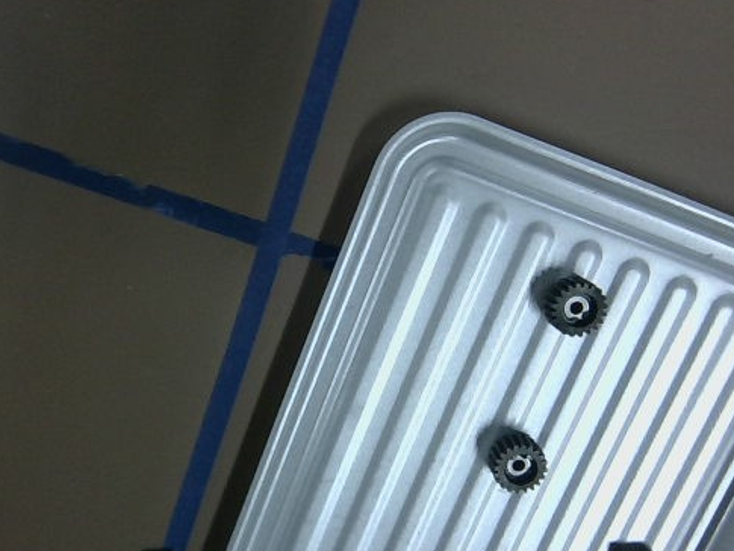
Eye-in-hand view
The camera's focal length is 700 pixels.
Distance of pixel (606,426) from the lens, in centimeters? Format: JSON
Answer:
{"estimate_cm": 28.6}
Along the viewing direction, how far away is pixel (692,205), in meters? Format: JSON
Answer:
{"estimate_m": 0.268}
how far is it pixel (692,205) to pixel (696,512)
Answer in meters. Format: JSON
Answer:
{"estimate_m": 0.128}
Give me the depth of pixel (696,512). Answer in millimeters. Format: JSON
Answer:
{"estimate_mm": 293}
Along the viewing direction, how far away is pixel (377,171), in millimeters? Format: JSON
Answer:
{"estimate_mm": 256}
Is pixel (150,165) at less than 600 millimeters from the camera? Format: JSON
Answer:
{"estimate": true}
